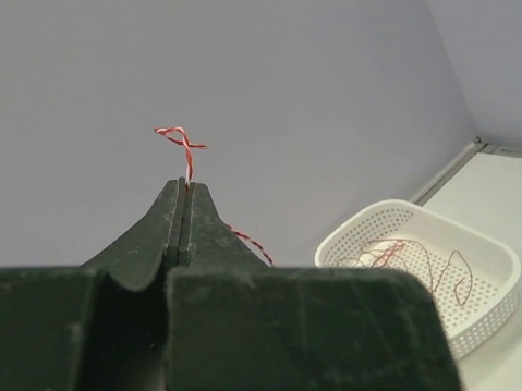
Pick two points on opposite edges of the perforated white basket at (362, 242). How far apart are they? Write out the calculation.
Physical size ≈ 34.0 cm
Edge pixels: (353, 216), (507, 319)
Size in the image = √((507 - 353)² + (319 - 216)²) = 185 px
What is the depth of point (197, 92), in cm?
77.7
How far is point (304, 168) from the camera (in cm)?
89.7
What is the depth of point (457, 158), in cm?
106.1
